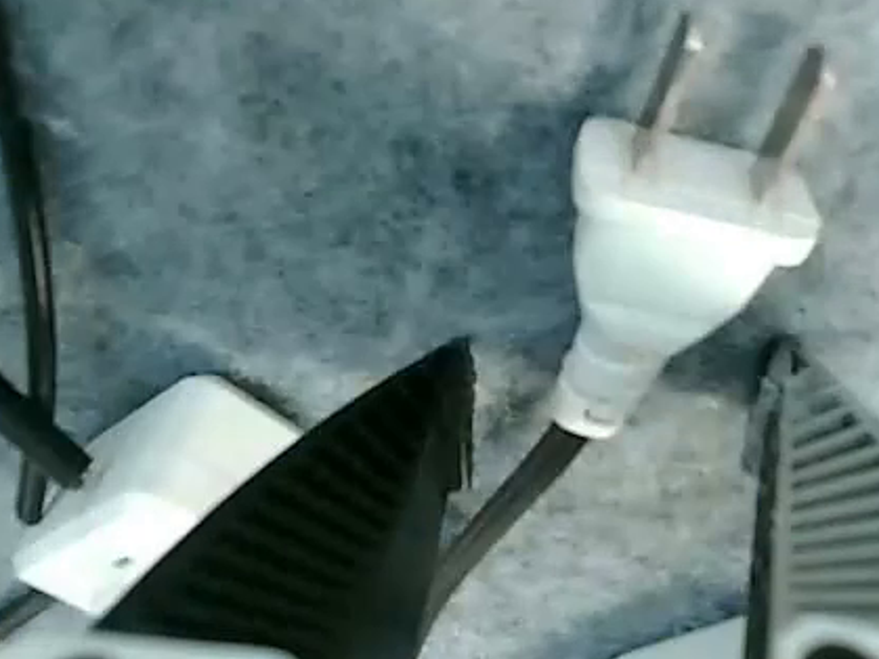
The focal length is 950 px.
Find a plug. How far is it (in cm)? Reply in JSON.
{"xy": [687, 221], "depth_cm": 10.3}
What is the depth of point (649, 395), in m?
0.137
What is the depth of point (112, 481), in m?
0.137
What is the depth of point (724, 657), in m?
0.167
